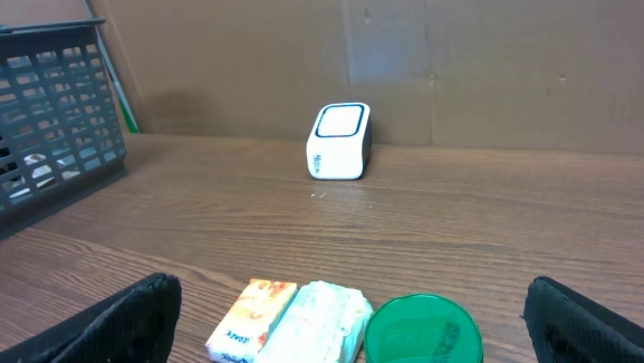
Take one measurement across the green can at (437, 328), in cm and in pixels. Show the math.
Actual size ≈ 6.2 cm
Edges: (367, 328), (478, 328)
Apparent size = 478 - 367 = 111 px
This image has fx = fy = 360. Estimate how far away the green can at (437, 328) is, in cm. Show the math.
Depth = focal length × actual size / apparent size = 360 × 6.2 / 111 = 20.1 cm
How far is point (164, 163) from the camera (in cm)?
73.1
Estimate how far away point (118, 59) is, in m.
0.916
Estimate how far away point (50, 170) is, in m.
0.565
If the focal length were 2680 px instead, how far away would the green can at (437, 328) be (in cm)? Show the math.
Depth = focal length × actual size / apparent size = 2680 × 6.2 / 111 = 149.7 cm
